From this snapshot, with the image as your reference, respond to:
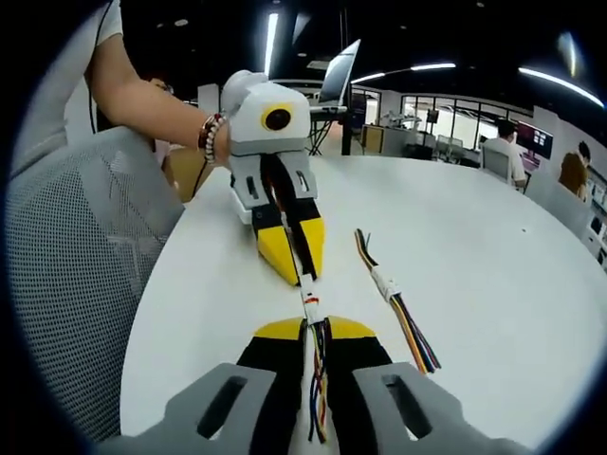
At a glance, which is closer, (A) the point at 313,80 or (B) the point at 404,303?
(B) the point at 404,303

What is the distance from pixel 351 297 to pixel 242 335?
8.3cm

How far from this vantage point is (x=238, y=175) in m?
0.167

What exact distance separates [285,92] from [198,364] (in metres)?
0.211

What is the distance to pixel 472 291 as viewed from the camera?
0.443 ft

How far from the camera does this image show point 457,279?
0.151 metres

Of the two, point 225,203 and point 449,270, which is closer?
point 449,270

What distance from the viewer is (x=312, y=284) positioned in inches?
6.06

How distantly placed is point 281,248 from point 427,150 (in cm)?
499.5

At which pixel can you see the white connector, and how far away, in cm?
[310,304], 13.7 cm

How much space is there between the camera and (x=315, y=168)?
45.2 centimetres

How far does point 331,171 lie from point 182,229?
0.326 metres

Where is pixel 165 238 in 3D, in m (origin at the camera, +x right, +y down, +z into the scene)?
(-0.192, 0.009, 0.215)

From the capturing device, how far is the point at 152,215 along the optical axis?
20.5cm

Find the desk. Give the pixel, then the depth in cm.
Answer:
[474,246], 19.3 cm

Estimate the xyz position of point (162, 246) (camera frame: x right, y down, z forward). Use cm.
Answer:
(-18.8, 1.9, 20.4)

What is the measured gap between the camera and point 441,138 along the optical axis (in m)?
4.188

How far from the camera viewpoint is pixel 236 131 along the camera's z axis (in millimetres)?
149

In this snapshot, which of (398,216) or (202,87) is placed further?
(202,87)
